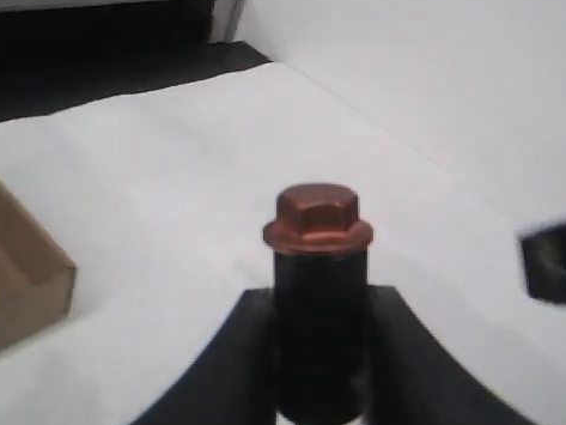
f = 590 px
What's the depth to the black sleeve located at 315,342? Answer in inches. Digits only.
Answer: 4.1
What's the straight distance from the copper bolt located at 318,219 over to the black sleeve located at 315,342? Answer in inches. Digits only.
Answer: 0.8
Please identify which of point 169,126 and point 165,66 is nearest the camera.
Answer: point 169,126
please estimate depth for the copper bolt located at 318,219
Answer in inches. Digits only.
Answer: 4.1
